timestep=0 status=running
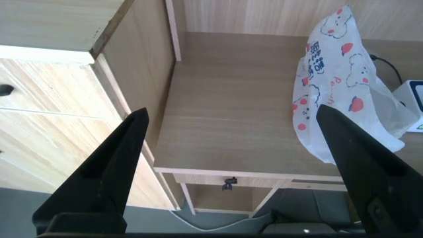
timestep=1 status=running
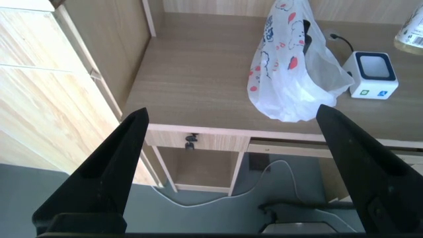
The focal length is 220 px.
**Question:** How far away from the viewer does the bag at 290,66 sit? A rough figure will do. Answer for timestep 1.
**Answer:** 43 cm

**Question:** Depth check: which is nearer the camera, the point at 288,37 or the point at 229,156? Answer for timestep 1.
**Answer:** the point at 288,37

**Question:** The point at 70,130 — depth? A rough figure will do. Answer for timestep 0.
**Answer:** 43 cm

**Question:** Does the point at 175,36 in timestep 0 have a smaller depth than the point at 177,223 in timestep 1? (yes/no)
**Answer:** yes

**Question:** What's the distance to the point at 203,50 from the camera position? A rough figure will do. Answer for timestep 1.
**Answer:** 64 cm

